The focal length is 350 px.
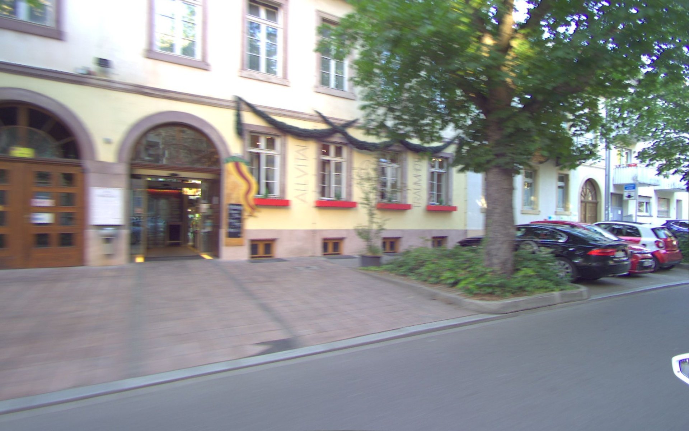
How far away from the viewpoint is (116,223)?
8753mm

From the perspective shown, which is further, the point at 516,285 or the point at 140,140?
the point at 140,140

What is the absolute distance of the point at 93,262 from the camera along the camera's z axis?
8478mm

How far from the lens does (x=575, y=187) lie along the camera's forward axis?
1946 centimetres

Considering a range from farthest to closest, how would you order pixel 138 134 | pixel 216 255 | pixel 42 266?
1. pixel 216 255
2. pixel 138 134
3. pixel 42 266

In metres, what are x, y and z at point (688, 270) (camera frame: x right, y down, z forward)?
(11.16, 1.64, 11.54)

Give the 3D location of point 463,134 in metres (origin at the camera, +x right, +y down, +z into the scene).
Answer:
(2.42, -1.66, 7.33)

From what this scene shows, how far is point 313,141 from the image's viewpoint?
11.4 meters

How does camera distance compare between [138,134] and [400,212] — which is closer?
[138,134]

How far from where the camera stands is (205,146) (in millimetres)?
11583

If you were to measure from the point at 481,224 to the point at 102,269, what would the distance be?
8.53 meters

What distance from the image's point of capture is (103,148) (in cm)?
861

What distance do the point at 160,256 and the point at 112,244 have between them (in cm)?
156

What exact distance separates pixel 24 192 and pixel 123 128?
98.2 inches

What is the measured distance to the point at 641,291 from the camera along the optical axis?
320 inches

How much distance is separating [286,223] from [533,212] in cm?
1294

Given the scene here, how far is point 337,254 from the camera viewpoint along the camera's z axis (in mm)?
11578

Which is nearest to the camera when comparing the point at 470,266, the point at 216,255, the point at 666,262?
the point at 470,266

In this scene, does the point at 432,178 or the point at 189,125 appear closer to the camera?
the point at 189,125

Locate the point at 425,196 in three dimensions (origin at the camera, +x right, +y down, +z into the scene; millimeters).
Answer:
(3069, -807, 13863)

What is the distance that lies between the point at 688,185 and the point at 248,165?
15712mm

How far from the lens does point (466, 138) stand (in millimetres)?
7423

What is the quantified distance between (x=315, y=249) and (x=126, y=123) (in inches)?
241
